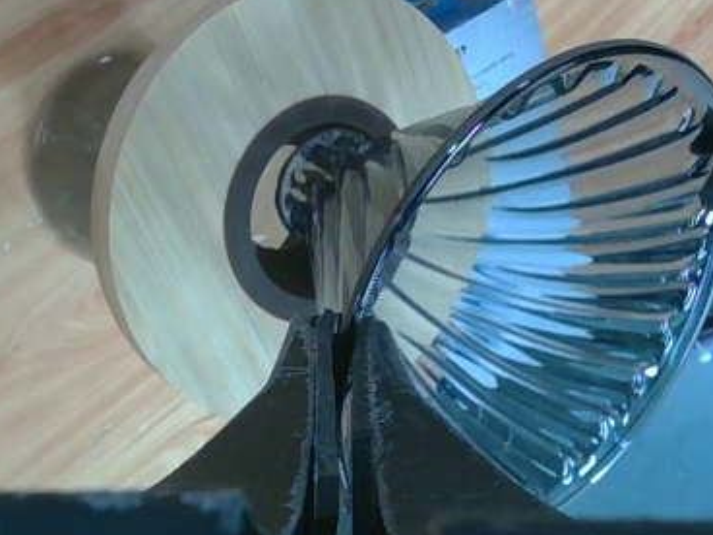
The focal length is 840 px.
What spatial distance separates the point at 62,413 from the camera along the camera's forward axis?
0.34 m

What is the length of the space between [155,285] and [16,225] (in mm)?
144

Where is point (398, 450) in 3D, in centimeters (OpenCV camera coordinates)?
(0.4, 1.9, 8.7)

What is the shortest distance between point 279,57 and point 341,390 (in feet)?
0.37

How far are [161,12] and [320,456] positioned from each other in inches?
10.97

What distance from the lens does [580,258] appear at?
19.5 centimetres

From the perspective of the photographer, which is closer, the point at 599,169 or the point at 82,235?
the point at 599,169

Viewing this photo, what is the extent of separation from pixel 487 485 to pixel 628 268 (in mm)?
127

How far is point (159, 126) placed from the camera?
7.40 inches

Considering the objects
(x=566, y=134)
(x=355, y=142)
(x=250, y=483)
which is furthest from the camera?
(x=355, y=142)

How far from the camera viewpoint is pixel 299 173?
21.0cm

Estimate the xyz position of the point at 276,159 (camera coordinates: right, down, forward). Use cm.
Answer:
(-2.0, -2.7, 21.1)

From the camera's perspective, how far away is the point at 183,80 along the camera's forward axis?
18.8 centimetres

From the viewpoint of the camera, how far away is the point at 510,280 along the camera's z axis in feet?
0.66

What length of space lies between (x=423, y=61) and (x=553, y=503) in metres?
0.12

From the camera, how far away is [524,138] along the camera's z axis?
0.18m

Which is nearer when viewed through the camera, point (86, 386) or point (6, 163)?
point (6, 163)

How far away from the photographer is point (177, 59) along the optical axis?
186mm

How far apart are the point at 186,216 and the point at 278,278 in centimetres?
3.2

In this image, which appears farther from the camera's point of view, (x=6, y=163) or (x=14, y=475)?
(x=14, y=475)

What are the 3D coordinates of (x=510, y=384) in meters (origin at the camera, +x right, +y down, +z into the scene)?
(0.036, 0.028, 0.200)

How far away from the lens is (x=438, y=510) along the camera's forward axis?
7.1cm

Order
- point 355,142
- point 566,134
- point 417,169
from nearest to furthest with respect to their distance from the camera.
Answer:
point 417,169
point 566,134
point 355,142
